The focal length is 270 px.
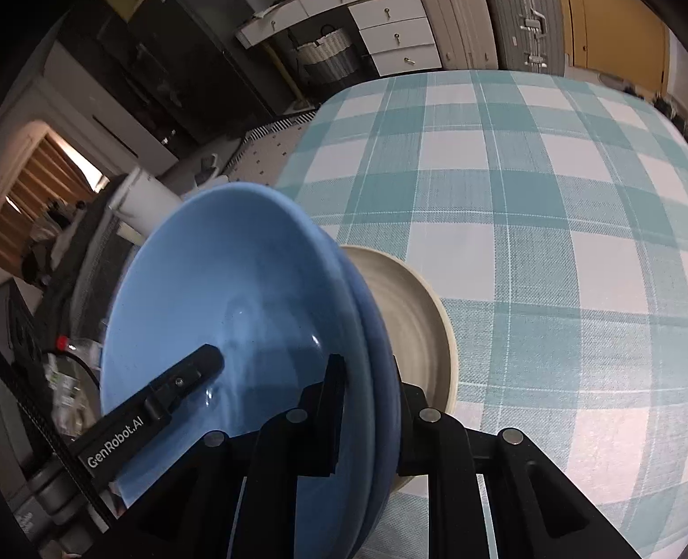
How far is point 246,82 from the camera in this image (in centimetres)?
128.5

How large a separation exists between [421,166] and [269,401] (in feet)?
0.896

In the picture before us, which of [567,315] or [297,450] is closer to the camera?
[297,450]

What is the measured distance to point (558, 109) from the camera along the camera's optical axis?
0.238 metres

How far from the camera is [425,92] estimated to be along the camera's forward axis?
35.1 centimetres

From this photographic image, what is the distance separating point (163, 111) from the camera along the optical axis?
157.6 centimetres

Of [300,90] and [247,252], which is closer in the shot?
[247,252]

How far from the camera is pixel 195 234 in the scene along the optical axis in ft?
0.444

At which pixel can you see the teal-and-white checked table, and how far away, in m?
(546, 212), 0.197 m

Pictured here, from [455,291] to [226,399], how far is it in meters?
0.189

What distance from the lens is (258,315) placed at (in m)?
0.164

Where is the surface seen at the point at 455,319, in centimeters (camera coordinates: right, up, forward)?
(8.5, -3.0, 19.6)

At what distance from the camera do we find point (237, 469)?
59 millimetres

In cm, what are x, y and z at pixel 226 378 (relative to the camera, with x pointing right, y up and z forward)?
(-7.9, -6.5, 16.2)

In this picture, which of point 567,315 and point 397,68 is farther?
point 397,68

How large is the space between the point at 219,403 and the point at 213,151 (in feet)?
7.377

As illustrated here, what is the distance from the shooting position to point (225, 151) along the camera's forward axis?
1716mm

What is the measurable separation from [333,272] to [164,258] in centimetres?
11.6
